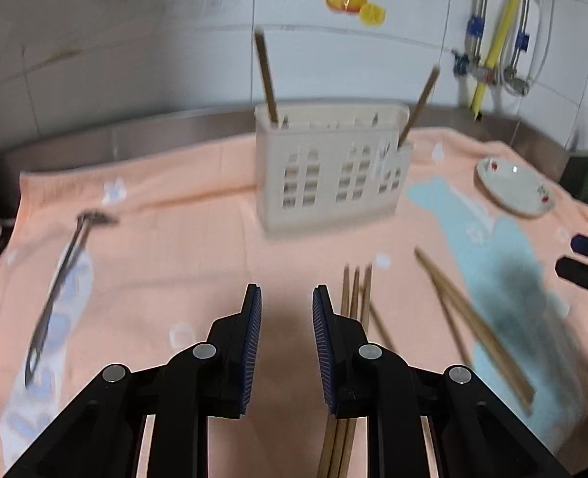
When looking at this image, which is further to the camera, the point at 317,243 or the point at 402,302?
the point at 317,243

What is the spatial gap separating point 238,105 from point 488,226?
1.390 ft

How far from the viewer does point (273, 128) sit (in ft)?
0.844

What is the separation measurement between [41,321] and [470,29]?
0.753m

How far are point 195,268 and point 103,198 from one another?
20.0cm

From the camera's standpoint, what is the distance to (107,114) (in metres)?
0.330

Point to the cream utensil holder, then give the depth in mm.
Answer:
(330, 169), 306 mm

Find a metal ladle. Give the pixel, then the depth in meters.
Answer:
(42, 327), 0.218 meters

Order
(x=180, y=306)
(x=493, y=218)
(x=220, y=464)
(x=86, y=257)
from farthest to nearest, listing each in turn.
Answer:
(x=493, y=218)
(x=86, y=257)
(x=180, y=306)
(x=220, y=464)

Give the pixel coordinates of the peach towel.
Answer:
[167,245]

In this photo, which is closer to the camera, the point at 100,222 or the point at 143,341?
the point at 143,341

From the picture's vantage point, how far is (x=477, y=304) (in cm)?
29.8

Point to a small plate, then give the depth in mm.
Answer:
(515, 186), 485 mm

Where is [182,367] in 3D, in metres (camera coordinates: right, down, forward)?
(-0.029, 0.034, 0.069)

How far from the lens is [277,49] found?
1.138ft

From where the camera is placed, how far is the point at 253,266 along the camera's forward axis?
0.323 m

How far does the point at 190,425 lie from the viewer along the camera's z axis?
5.1cm

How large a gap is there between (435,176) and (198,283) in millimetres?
443

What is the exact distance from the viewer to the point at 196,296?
0.284m

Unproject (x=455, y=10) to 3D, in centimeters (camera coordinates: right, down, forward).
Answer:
(28.5, -38.6, 34.8)

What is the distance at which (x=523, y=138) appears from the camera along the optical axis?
542 millimetres
